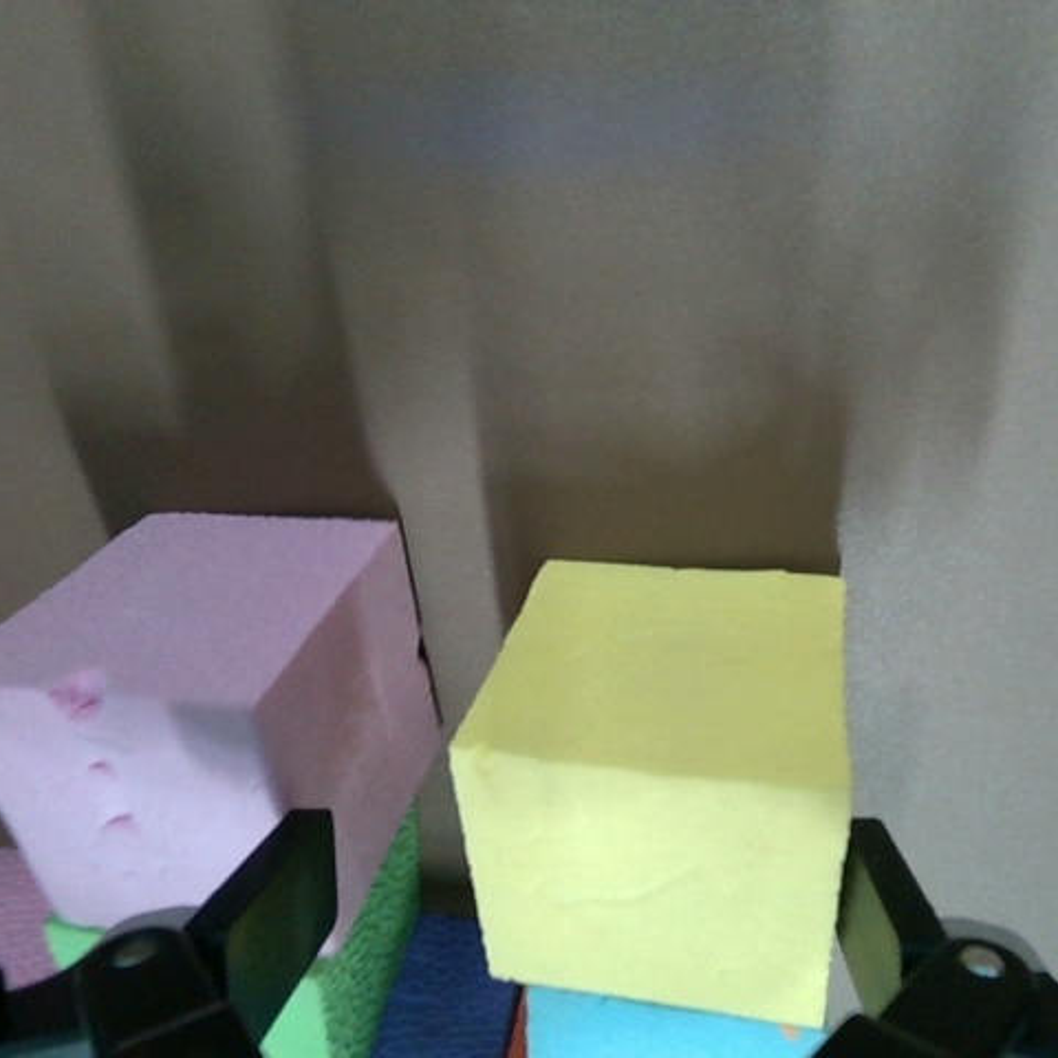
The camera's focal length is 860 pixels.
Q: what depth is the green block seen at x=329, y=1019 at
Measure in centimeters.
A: ~17.8 cm
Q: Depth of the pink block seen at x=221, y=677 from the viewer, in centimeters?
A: ~14.0 cm
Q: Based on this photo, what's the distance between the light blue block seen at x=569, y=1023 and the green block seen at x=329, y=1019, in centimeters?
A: ~5.4 cm
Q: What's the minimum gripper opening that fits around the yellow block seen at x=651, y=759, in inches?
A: ~2.4 in
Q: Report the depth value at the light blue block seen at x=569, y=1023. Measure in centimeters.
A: ~16.4 cm
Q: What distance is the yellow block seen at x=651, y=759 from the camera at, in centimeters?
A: ~12.9 cm
